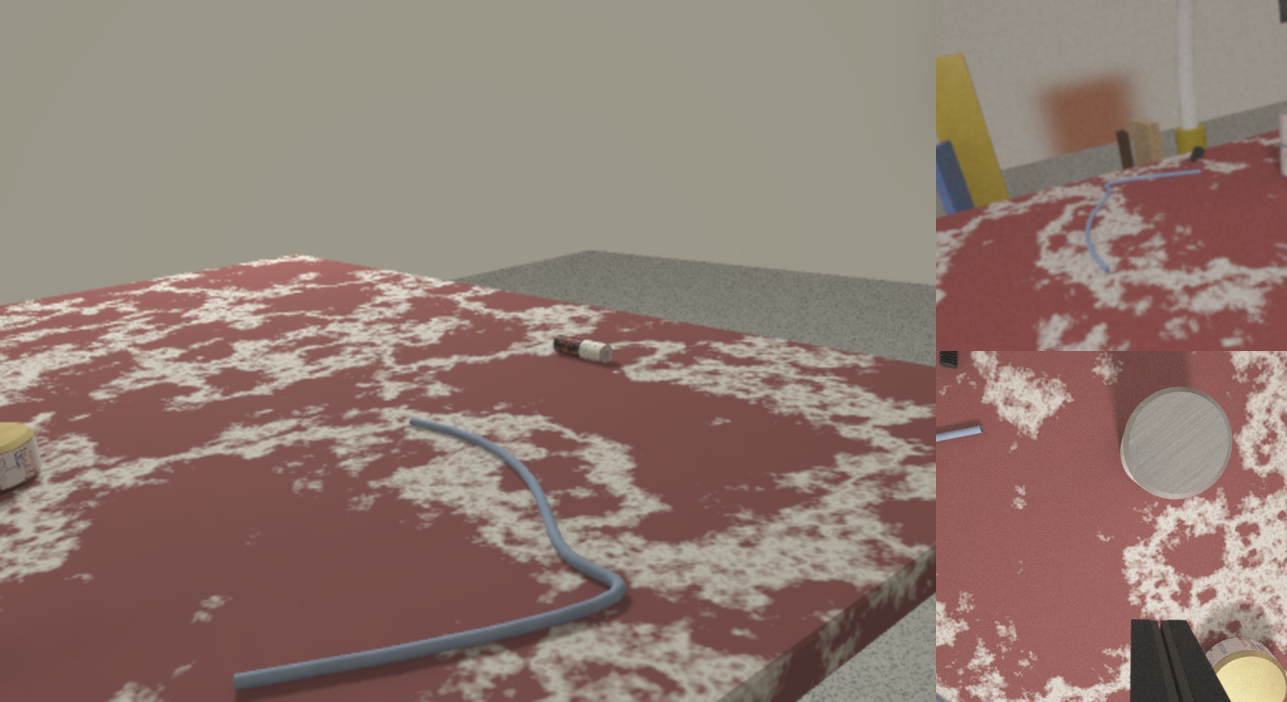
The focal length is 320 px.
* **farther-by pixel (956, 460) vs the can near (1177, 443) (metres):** 0.11
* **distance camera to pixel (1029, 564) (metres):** 0.34
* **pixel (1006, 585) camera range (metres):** 0.35
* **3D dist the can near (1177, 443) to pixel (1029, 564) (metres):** 0.21
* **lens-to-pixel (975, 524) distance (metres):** 0.34
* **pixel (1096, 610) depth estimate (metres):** 0.35
